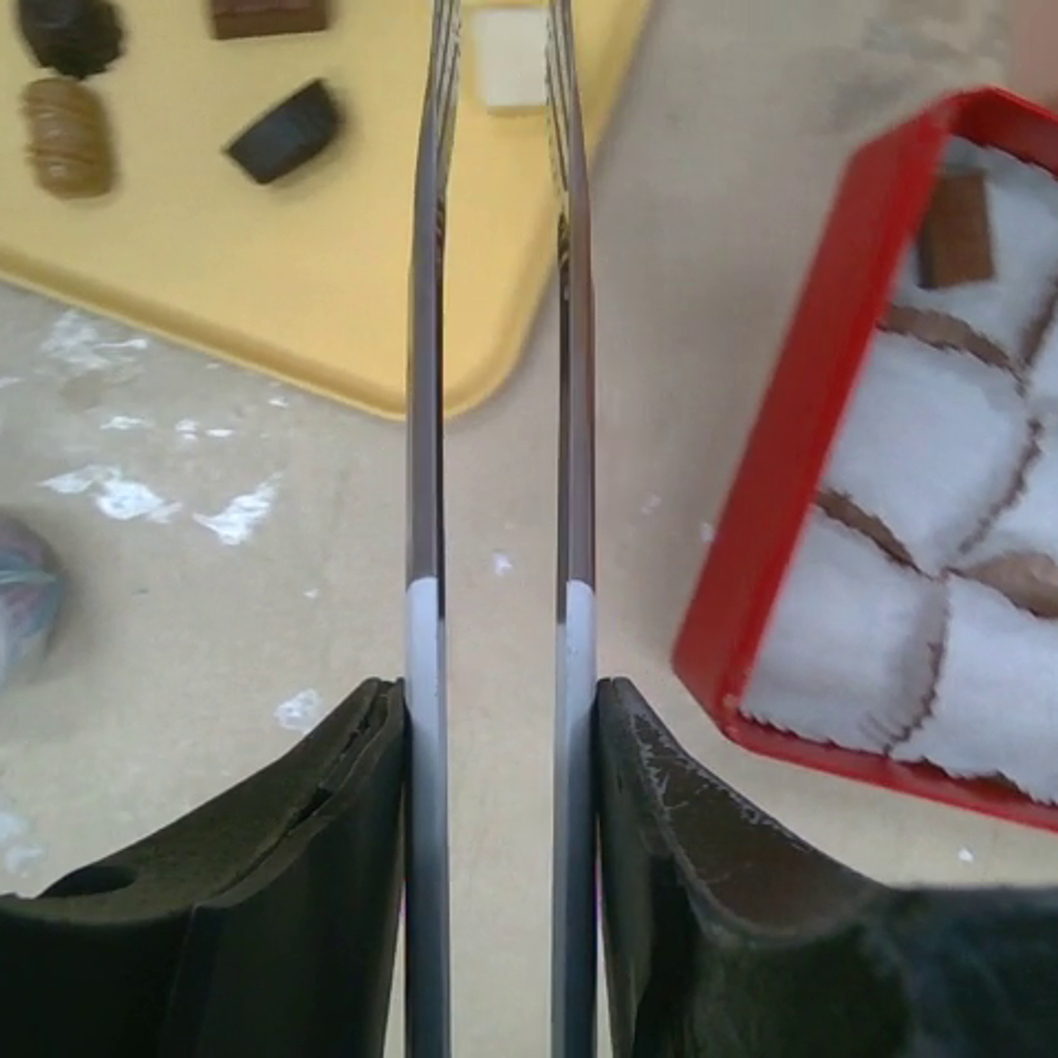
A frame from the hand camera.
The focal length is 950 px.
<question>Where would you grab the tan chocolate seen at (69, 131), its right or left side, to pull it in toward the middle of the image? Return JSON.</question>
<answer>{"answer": "right"}</answer>
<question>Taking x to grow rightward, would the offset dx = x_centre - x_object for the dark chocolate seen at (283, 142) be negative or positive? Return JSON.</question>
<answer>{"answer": "positive"}</answer>
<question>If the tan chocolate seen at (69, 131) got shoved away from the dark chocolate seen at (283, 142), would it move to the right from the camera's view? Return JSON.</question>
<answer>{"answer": "no"}</answer>
